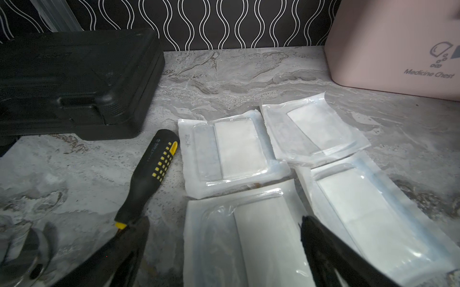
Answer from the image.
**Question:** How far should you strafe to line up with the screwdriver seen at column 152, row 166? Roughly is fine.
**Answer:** left 7 cm

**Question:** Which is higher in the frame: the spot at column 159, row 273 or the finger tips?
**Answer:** the finger tips

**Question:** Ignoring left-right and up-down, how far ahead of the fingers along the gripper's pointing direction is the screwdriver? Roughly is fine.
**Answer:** 6 cm

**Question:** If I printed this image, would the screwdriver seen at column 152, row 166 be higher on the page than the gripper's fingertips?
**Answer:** yes

